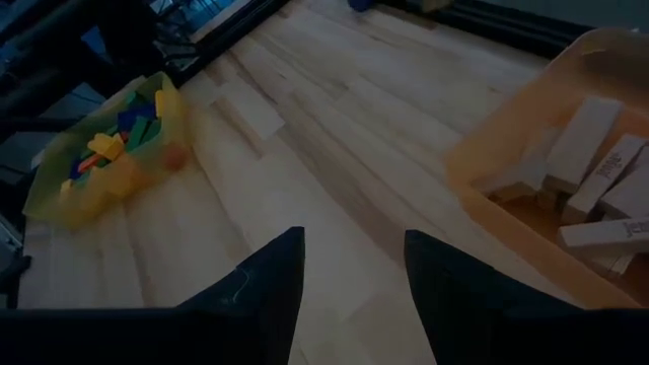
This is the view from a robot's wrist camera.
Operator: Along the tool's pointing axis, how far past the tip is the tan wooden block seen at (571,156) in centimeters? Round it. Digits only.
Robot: 13
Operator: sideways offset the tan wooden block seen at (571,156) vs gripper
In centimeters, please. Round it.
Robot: 17 right
